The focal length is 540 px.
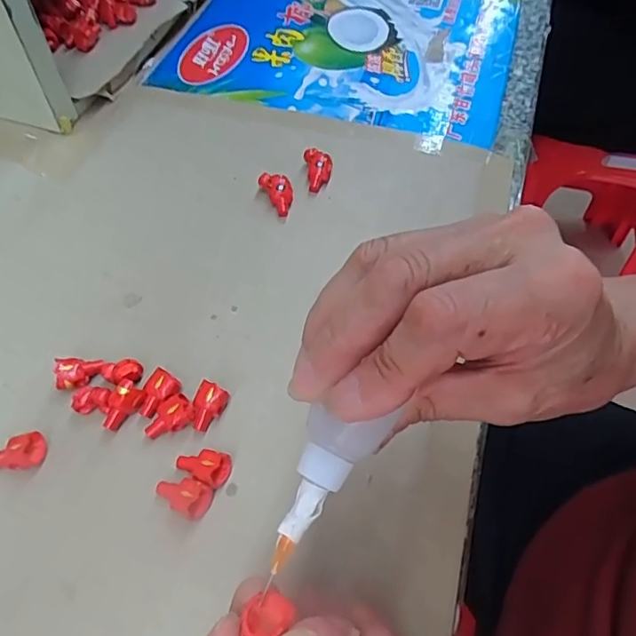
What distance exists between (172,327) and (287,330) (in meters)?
0.068

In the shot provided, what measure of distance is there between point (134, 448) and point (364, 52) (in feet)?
1.302

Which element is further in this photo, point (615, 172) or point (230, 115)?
point (615, 172)

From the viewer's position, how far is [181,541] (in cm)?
25.3

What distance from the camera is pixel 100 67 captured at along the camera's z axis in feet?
1.492

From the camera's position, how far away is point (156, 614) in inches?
9.34

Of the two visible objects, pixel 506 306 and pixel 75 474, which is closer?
pixel 506 306

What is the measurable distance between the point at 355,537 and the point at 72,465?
14.6 centimetres

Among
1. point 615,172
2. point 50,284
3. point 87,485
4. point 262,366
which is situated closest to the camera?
point 87,485

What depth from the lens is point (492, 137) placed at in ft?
1.402

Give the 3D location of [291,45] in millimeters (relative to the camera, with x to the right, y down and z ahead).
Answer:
(-24, -249, 495)

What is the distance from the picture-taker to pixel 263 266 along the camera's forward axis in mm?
345

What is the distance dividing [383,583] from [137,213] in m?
0.281

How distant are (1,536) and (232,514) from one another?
10.8cm

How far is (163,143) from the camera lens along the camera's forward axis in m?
0.420

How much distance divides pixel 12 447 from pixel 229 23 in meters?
0.428

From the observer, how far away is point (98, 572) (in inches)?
9.69

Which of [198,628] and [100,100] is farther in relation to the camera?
[100,100]

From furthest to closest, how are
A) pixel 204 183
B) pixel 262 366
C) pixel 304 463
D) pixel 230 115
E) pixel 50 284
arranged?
pixel 230 115
pixel 204 183
pixel 50 284
pixel 262 366
pixel 304 463

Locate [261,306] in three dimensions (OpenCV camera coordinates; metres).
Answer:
(-0.034, -0.007, 0.330)

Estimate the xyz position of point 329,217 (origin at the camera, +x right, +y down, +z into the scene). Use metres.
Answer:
(0.008, -0.070, 0.375)

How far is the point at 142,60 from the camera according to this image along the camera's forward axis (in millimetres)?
473

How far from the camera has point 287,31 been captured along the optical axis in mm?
506
